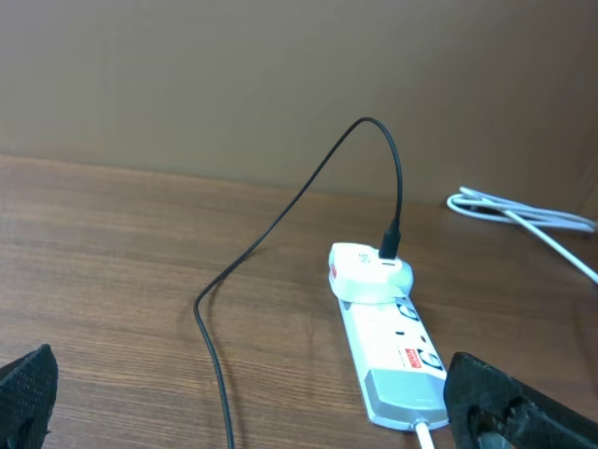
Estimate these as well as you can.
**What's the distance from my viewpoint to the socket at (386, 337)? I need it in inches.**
approximately 12.6 in

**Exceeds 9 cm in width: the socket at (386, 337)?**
no

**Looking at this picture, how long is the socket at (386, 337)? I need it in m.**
approximately 0.152 m

